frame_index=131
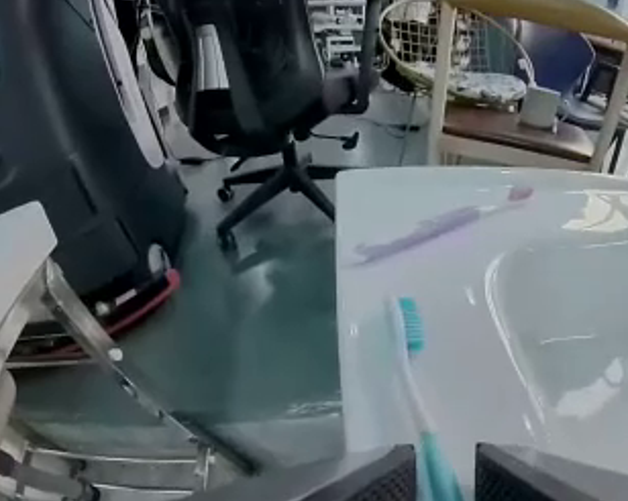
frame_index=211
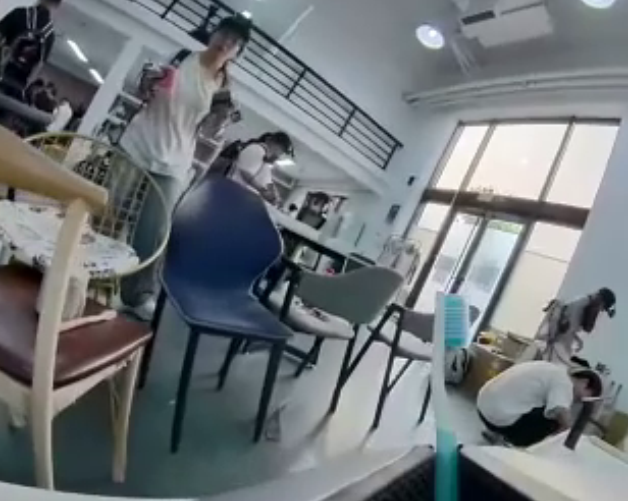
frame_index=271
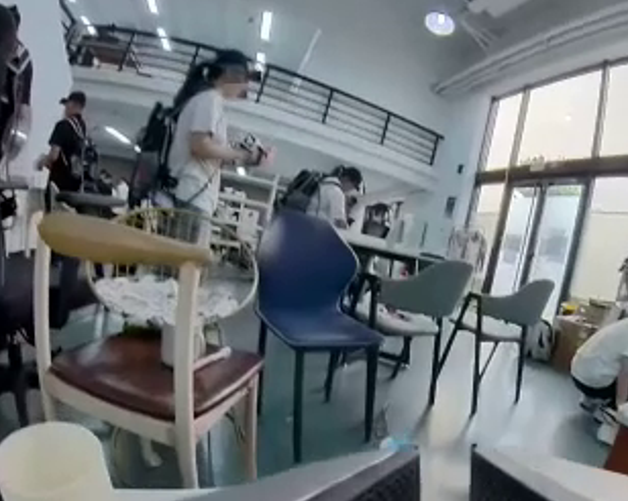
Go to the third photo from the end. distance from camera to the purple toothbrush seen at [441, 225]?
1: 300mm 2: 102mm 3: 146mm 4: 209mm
4
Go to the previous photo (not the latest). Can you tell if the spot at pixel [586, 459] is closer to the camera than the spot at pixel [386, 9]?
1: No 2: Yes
2
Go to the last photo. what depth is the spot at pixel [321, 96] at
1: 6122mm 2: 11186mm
1
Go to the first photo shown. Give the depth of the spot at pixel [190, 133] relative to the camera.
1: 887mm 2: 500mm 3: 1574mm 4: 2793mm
1
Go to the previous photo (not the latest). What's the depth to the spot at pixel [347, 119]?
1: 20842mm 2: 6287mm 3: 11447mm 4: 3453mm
2
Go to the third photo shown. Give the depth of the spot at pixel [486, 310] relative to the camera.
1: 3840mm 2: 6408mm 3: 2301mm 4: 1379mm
4
